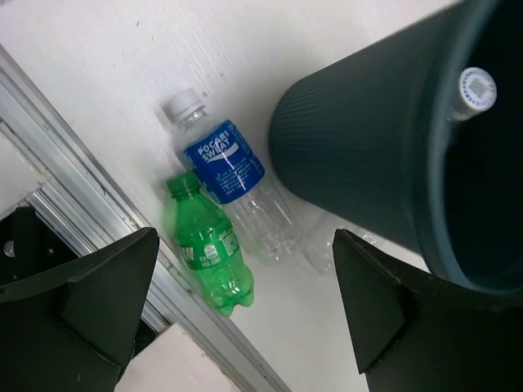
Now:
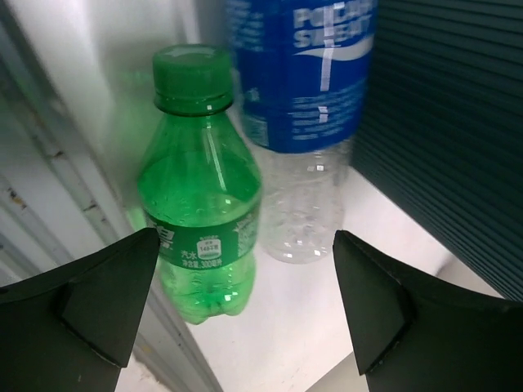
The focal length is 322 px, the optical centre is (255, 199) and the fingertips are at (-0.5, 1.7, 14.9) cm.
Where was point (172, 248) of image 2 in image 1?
[195, 258]
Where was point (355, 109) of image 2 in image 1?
[247, 171]
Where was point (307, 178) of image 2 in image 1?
[251, 210]
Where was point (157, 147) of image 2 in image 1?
[177, 215]
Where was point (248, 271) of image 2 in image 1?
[243, 269]
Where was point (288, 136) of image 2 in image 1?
[224, 194]
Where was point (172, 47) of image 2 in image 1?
[173, 176]
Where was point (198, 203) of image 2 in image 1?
[197, 230]
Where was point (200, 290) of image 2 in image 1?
[221, 284]
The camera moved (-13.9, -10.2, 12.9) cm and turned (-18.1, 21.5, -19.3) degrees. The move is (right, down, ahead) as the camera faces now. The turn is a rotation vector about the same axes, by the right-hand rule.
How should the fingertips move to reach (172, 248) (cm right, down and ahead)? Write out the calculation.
Match in image 1: (195, 258)
Lens distortion: small
Without the rotation = (195, 258) rotated by (18.1, -21.5, 19.3) degrees = (53, 107)
Parallax in y = 107 - 248 = -141 px
Pixels from centre = 107 - 199 = -92 px
Depth = (focal length · move down - pixels from centre · move ahead) / parallax = (322 · (-10.2) - (-92) · 12.9) / (-141) = (-3284.4 - (-1186.8)) / (-141) = -2097.6 / (-141) = 14.9 cm
Right of the camera = (x - centre x) · depth / focal length = (172 - 255) · 14.9 / 322 = -3.8 cm
Down from the camera = (y - centre y) · depth / focal length = (248 - 199) · 14.9 / 322 = 2.3 cm
From the fingertips = (right, down, depth) - fingertips = (-3.8, 2.3, 14.9) - (-0.5, 1.7, 14.9) = (-3.3, 0.6, 0.0) cm
Between the fingers? maybe
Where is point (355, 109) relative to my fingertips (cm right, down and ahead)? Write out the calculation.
Match in image 1: (247, 171)
Lens distortion: small
Without the rotation = (247, 171) rotated by (18.1, -21.5, 19.3) degrees = (145, 32)
Parallax in x = 145 - 355 = -210 px
Pixels from centre = 145 - 255 = -110 px
Depth = (focal length · move right - pixels from centre · move ahead) / parallax = (322 · (-13.9) - (-110) · 12.9) / (-210) = (-4475.8 - (-1419)) / (-210) = -3056.8 / (-210) = 14.6 cm
Right of the camera = (x - centre x) · depth / focal length = (355 - 255) · 14.6 / 322 = 4.5 cm
Down from the camera = (y - centre y) · depth / focal length = (109 - 199) · 14.6 / 322 = -4.1 cm
From the fingertips = (right, down, depth) - fingertips = (4.5, -4.1, 14.6) - (-0.5, 1.7, 14.9) = (5.0, -5.8, -0.3) cm
Between the fingers? no
